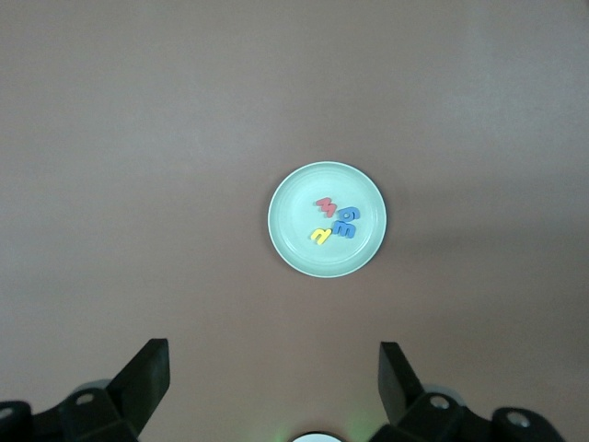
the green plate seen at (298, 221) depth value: 62.8 cm.
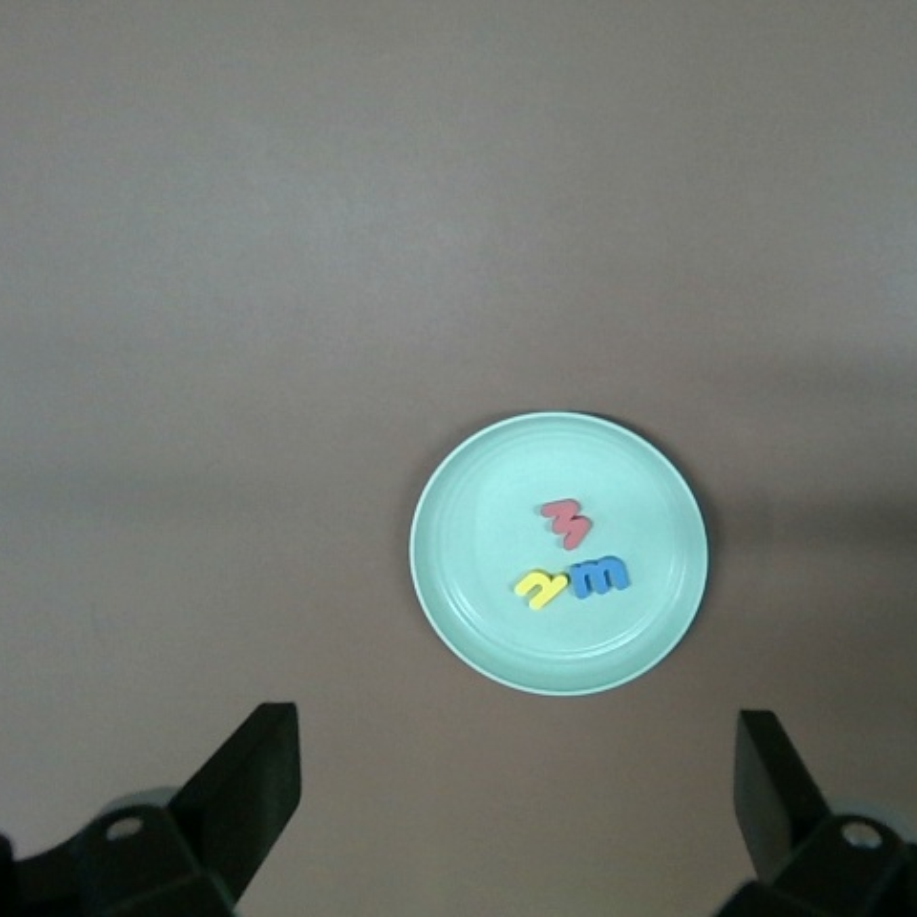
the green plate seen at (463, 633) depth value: 52.4 cm.
